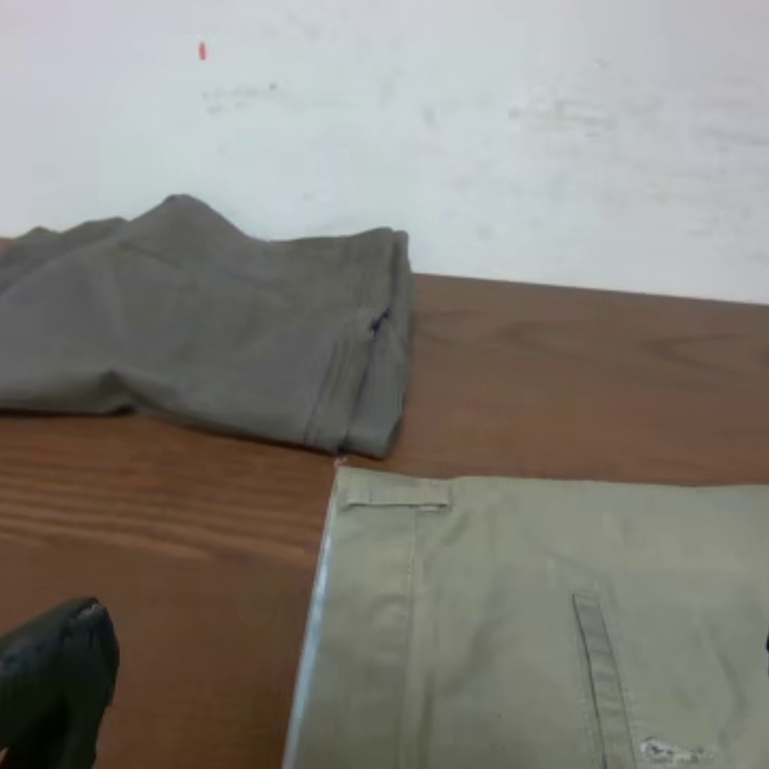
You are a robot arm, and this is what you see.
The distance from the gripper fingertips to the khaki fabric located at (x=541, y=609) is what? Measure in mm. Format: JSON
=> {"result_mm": 225}
